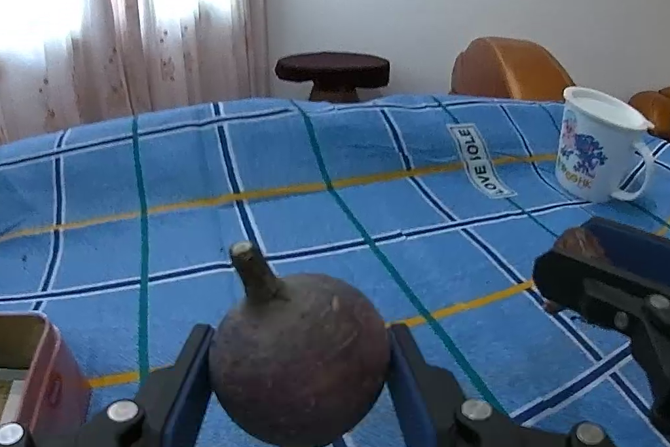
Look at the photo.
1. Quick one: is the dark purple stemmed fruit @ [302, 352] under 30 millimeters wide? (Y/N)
N.
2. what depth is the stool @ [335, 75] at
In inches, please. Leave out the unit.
74.3
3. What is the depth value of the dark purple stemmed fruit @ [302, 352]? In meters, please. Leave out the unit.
0.087
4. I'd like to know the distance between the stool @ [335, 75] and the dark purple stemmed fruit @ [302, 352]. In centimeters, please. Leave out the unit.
198.3
